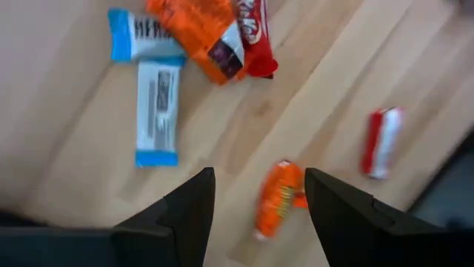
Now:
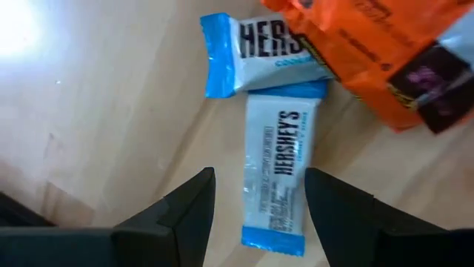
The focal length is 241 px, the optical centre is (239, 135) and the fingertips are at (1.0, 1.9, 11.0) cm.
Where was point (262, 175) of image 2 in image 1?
[149, 111]
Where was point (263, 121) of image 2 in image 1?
[149, 77]
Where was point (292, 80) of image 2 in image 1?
[165, 54]
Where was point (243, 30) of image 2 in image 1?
[136, 22]
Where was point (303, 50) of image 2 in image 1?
[170, 37]
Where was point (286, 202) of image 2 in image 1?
[164, 129]
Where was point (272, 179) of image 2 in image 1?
[156, 112]
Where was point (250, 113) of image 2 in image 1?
[140, 73]
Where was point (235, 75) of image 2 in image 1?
[131, 48]
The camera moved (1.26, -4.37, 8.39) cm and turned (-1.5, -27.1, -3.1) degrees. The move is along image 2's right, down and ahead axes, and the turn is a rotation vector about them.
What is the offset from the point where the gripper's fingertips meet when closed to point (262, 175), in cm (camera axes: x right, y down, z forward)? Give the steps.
In image 1: (149, 111)
Lens distortion: small
Corrected for the turn = (149, 111) rotated by (1.5, 27.1, 3.1) degrees = (268, 104)
Shift in y = 104 - 175 = -71 px
Pixels from centre = 104 - 135 = -31 px
Depth = (focal length * move down - pixels from centre * move ahead) / shift = (241 * (-4.37) - (-31) * 8.39) / (-71) = (-1053.17 - (-260.09)) / (-71) = -793.08 / (-71) = 11.2 cm
Right of the camera = (x - centre x) * depth / focal length = (262 - 239) * 11.2 / 241 = 1.1 cm
Down from the camera = (y - centre y) * depth / focal length = (175 - 135) * 11.2 / 241 = 1.9 cm
From the fingertips = (right, down, depth) - fingertips = (1.1, 1.9, 11.2) - (1.0, 1.9, 11.0) = (0.1, 0.0, 0.2) cm
Between the fingers? yes
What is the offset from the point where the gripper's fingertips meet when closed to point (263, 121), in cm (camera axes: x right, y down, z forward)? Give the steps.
In image 1: (149, 77)
Lens distortion: small
Corrected for the turn = (149, 77) rotated by (1.5, 27.1, 3.1) degrees = (270, 72)
Shift in y = 72 - 121 = -49 px
Pixels from centre = 72 - 135 = -63 px
Depth = (focal length * move down - pixels from centre * move ahead) / shift = (241 * (-4.37) - (-63) * 8.39) / (-49) = (-1053.17 - (-528.57)) / (-49) = -524.6 / (-49) = 10.7 cm
Right of the camera = (x - centre x) * depth / focal length = (263 - 239) * 10.7 / 241 = 1.1 cm
Down from the camera = (y - centre y) * depth / focal length = (121 - 135) * 10.7 / 241 = -0.6 cm
From the fingertips = (right, down, depth) - fingertips = (1.1, -0.6, 10.7) - (1.0, 1.9, 11.0) = (0.1, -2.5, -0.3) cm
Between the fingers? no
